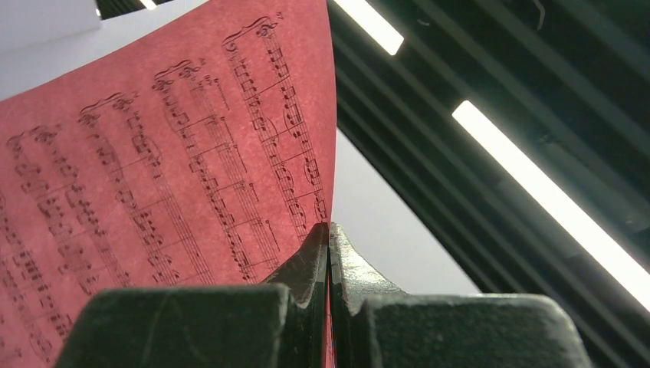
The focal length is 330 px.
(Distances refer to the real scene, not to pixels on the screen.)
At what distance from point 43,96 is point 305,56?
118mm

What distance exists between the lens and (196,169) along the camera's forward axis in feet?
0.487

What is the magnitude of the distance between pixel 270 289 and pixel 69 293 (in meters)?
0.176

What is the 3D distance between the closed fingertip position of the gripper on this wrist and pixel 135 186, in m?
0.092

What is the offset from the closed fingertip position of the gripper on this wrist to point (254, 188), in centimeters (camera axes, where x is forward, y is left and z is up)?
(0.0, 3.2, 2.6)

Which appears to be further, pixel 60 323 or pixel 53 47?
pixel 53 47

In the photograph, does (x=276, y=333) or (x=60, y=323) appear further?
(x=60, y=323)

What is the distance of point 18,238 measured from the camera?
15.4cm

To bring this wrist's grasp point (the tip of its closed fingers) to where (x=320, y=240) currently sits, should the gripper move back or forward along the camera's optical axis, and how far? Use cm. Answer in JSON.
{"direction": "back", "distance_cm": 3.2}

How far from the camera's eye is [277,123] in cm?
14.2

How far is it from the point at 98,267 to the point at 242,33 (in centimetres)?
12.7

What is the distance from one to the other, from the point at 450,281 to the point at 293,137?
0.595 metres

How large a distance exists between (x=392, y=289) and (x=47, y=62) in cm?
84.4

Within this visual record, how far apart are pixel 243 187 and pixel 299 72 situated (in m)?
0.055

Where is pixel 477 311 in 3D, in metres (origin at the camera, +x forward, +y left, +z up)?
(0.033, -0.014, -0.012)

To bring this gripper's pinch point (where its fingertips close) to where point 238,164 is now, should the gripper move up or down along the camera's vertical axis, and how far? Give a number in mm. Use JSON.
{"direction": "up", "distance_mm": 37}

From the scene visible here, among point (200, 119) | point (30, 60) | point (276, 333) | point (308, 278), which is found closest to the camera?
point (276, 333)

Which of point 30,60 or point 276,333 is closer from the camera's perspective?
point 276,333

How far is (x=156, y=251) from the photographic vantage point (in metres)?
0.154

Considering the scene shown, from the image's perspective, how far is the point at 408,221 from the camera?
0.692 meters

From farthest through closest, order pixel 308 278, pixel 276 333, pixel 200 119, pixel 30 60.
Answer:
pixel 30 60 > pixel 200 119 > pixel 308 278 > pixel 276 333

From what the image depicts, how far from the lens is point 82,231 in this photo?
154mm

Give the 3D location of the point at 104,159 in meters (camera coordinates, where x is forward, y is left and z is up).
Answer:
(0.150, 0.103, 0.013)

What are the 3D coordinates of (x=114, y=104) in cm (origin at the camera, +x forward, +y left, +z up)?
(14.5, 9.5, 3.7)

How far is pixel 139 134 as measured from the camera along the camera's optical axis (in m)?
0.147

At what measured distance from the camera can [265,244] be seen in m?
0.152

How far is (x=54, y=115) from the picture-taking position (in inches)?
5.76
